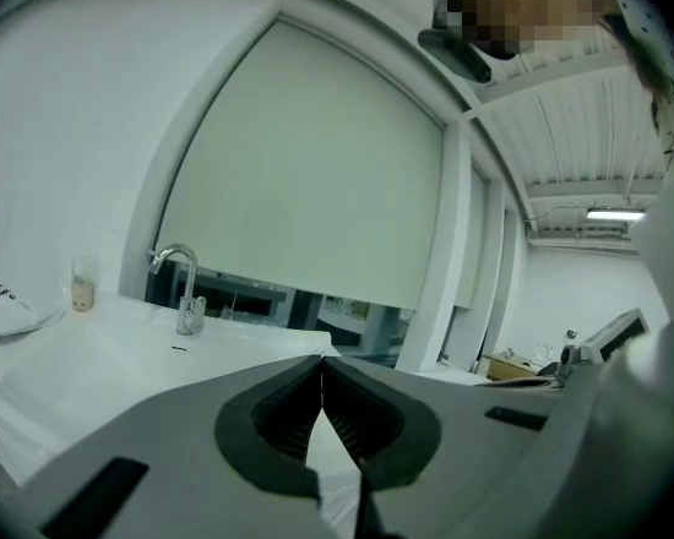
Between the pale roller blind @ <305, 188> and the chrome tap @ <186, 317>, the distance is twenty-seven inches.
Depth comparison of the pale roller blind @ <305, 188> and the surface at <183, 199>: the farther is the pale roller blind @ <305, 188>.
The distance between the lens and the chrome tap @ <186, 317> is sixteen inches.
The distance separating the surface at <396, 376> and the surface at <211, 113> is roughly forty inches.
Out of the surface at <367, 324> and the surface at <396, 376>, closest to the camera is the surface at <396, 376>.
